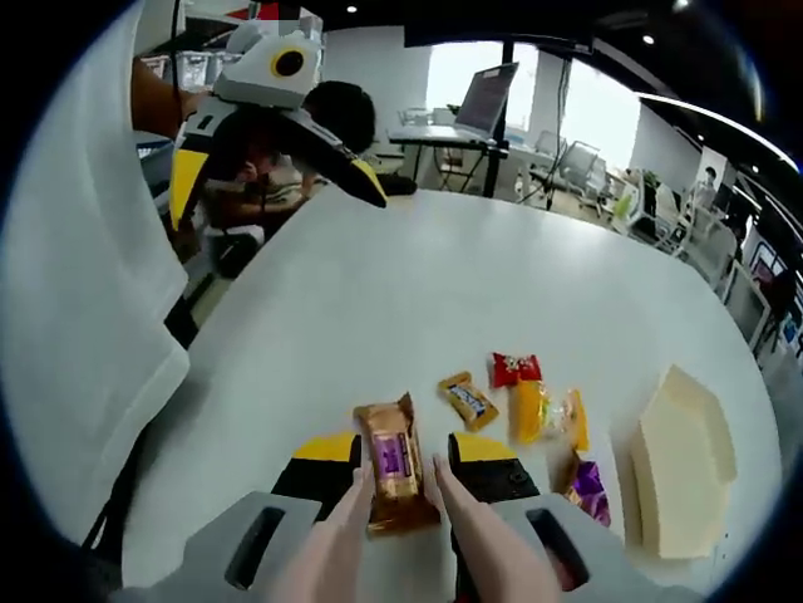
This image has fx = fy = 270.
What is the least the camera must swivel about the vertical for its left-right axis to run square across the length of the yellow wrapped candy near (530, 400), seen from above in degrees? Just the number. 7
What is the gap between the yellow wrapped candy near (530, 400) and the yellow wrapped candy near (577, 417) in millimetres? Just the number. 18
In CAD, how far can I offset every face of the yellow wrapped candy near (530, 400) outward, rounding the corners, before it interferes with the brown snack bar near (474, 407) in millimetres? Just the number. 12
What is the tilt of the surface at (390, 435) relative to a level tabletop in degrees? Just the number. 13
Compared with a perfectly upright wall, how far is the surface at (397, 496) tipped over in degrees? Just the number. 72
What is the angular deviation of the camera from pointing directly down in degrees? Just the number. 48
